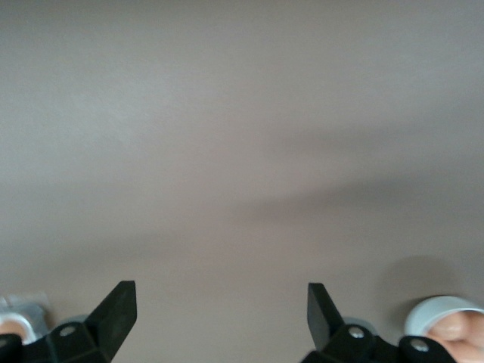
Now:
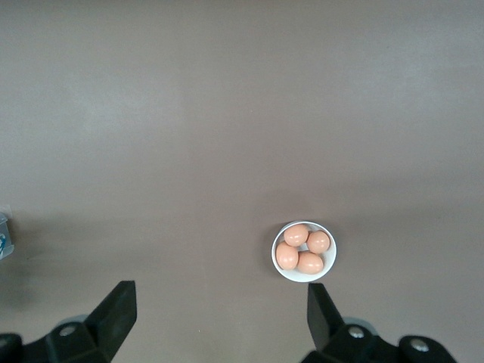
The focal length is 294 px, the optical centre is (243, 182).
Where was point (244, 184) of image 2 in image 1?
[370, 252]
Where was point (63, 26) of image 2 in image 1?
[106, 44]
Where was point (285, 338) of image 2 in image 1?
out of view
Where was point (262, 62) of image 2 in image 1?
[402, 81]
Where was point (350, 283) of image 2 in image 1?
out of view
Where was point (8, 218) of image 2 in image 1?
[44, 310]
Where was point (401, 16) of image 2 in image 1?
out of view
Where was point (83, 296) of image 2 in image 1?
out of view
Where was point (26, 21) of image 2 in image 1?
[54, 41]
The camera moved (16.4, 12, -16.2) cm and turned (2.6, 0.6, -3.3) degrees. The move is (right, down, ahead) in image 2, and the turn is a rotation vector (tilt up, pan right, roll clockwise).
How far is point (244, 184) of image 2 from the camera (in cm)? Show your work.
Same point in image 1: (370, 252)
Lens distortion: small
Without the rotation = (370, 252) rotated by (-2.6, -0.6, 3.3) degrees = (363, 273)
Parallax in x = 363 − 244 = 119 px
Pixels from centre = 363 − 243 = 120 px
Depth = (focal length × move right − pixels from centre × move ahead) / parallax = (294 × 16.4 − 120 × (-16.2)) / 119 = (4821.6 − (-1944)) / 119 = 6765.6 / 119 = 56.9 cm
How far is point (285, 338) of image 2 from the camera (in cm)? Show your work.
Same point in image 1: out of view, so can't triangulate
Estimated depth ≈ 61.3 cm
